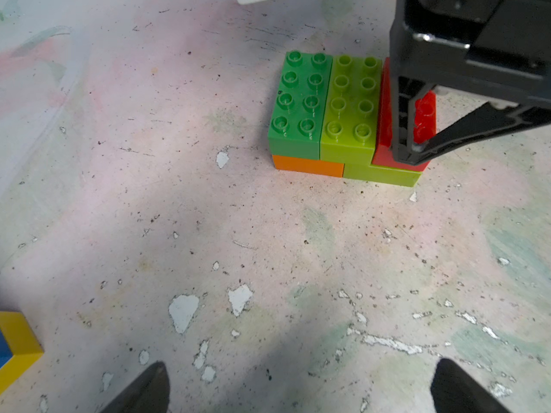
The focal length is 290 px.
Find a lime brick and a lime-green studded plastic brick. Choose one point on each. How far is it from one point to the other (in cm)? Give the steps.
Lime brick: at (369, 173), depth ≈ 18.6 cm
Lime-green studded plastic brick: at (352, 108), depth ≈ 17.0 cm
Offset in the image plane ≈ 3.7 cm
Depth offset = 18.6 − 17.0 = 1.6 cm
Distance = √(offset in the image plane² + depth offset²) = √(3.7² + 1.6²) = 4.0 cm
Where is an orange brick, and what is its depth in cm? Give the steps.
Pixel: (286, 164)
Opposite edges: (274, 161), (343, 170)
Size in the image = √((343 − 274)² + (170 − 161)²) = 70 px
Real size ≈ 4.6 cm
Depth = focal length × real size / size in the image = 290 × 4.6 / 70 = 19.1 cm
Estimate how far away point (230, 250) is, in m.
0.186
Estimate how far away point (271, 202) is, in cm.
19.6
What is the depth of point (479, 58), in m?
0.081
